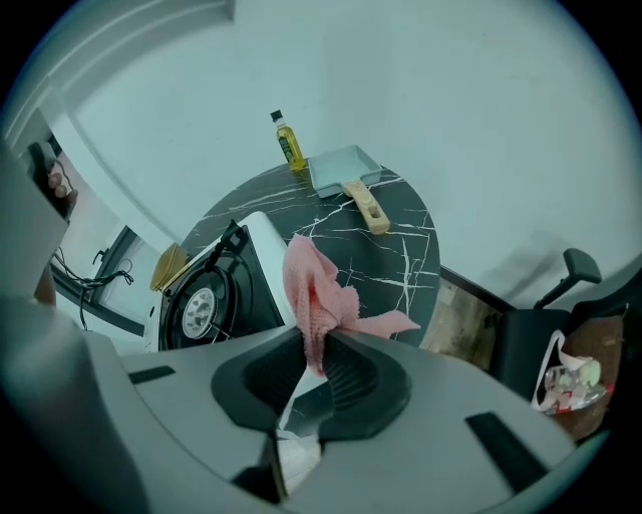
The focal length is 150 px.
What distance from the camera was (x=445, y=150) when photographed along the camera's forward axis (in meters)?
0.349

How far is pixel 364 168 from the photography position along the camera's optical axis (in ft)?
1.245

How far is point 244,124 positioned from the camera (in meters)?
0.624

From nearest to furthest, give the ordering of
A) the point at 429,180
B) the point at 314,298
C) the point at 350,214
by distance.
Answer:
the point at 314,298
the point at 350,214
the point at 429,180

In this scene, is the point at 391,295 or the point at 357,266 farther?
the point at 357,266

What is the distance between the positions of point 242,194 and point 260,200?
0.158 m

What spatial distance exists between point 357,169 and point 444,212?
43.6cm

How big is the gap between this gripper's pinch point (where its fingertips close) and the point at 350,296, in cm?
3.7

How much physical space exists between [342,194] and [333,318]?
30.9cm

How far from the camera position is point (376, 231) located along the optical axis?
18.2cm

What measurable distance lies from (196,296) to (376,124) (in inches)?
28.49

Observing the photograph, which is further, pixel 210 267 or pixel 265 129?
pixel 265 129

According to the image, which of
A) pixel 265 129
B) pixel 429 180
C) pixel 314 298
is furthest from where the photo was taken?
pixel 265 129

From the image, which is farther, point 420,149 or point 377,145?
point 377,145

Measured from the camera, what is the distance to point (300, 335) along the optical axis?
0.303ft

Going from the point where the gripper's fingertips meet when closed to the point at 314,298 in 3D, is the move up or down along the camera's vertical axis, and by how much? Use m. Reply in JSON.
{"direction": "up", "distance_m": 0.022}

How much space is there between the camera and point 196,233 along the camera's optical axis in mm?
500

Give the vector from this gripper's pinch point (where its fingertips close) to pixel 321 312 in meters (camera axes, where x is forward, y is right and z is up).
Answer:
(-0.007, 0.009, 0.012)

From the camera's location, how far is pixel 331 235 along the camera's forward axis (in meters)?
0.279

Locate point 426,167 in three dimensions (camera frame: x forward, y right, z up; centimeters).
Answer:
(44.2, 39.5, 31.4)

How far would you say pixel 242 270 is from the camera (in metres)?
0.177

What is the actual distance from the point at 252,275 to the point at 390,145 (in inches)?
25.35

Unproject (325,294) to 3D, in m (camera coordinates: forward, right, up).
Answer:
(0.103, 0.005, -0.029)

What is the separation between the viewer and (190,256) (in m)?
0.416

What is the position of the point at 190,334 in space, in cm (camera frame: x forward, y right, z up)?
(14.3, -16.2, -10.3)

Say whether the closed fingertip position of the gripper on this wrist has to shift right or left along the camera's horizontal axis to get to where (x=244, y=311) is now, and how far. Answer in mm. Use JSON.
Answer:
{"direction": "left", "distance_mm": 70}

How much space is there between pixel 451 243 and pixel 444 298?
1.169 feet
